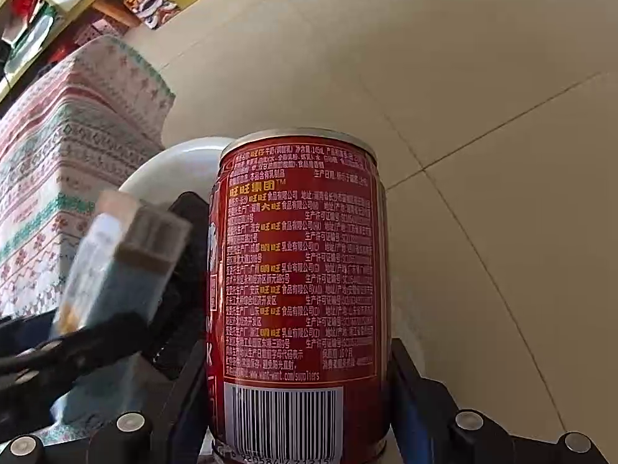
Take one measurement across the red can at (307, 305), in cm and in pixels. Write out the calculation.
Physical size ≈ 4.6 cm
Endpoints: (207, 305), (390, 305)
Apparent size = 390 − 207 = 183 px
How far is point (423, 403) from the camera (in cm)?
8.2
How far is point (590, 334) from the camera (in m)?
0.35
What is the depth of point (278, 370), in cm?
8.2
